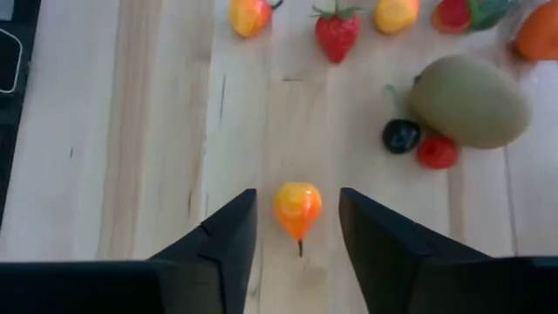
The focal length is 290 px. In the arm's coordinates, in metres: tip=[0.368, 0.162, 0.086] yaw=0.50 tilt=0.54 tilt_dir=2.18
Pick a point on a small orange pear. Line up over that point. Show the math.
Small orange pear: at (297, 209)
Spot straight below the gripper: (300, 206)
Offset right in the image ~ -0.002 m
Offset up in the image ~ -0.002 m
Image right, in the arm's axes = (cos(yaw), sin(yaw)) = (cos(0.50), sin(0.50)) = (0.878, 0.479)
Image up, in the arm's axes = (-sin(yaw), cos(yaw)) = (-0.479, 0.878)
Move = offset right * image right + offset up * image up = -0.002 * (0.878, 0.479) + (-0.002) * (-0.479, 0.878) = (-0.001, -0.003) m
New position = tip + move = (0.368, 0.162) + (-0.001, -0.003) = (0.367, 0.159) m
Length of the move = sqrt((-0.001)**2 + (-0.003)**2) = 0.003 m
Lined up to begin with (within 0.02 m)? 0.003 < 0.02, so yes
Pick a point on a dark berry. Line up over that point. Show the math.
Dark berry: at (401, 135)
Spot straight below the gripper: (300, 206)
Offset right in the image ~ 0.067 m
Offset up in the image ~ 0.046 m
Image right, in the arm's axes = (cos(yaw), sin(yaw)) = (cos(0.50), sin(0.50)) = (0.878, 0.479)
Image up, in the arm's axes = (-sin(yaw), cos(yaw)) = (-0.479, 0.878)
Move = offset right * image right + offset up * image up = 0.067 * (0.878, 0.479) + 0.046 * (-0.479, 0.878) = (0.037, 0.072) m
New position = tip + move = (0.368, 0.162) + (0.037, 0.072) = (0.405, 0.234) m
Length of the move = sqrt(0.037**2 + 0.072**2) = 0.081 m
Lined up to begin with (within 0.02 m)? 0.081 >= 0.02, so no
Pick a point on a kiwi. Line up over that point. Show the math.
Kiwi: at (472, 99)
Spot straight below the gripper: (300, 206)
Offset right in the image ~ 0.103 m
Offset up in the image ~ 0.063 m
Image right, in the arm's axes = (cos(yaw), sin(yaw)) = (cos(0.50), sin(0.50)) = (0.878, 0.479)
Image up, in the arm's axes = (-sin(yaw), cos(yaw)) = (-0.479, 0.878)
Move = offset right * image right + offset up * image up = 0.103 * (0.878, 0.479) + 0.063 * (-0.479, 0.878) = (0.060, 0.105) m
New position = tip + move = (0.368, 0.162) + (0.060, 0.105) = (0.428, 0.267) m
Length of the move = sqrt(0.060**2 + 0.105**2) = 0.121 m
Lined up to begin with (within 0.02 m)? 0.121 >= 0.02, so no
